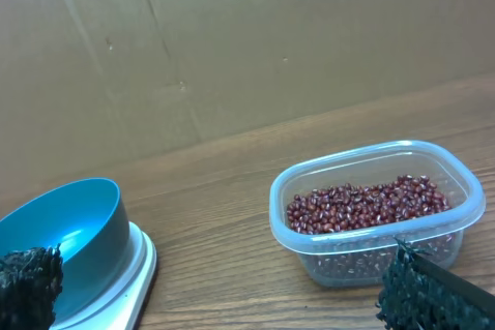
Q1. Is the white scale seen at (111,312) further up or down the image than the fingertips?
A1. down

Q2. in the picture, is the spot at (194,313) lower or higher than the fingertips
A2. lower

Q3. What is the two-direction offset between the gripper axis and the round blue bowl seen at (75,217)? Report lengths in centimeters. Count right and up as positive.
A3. (-19, -18)

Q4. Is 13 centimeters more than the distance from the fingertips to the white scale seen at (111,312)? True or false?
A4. false

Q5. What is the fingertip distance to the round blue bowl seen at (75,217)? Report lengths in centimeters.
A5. 37

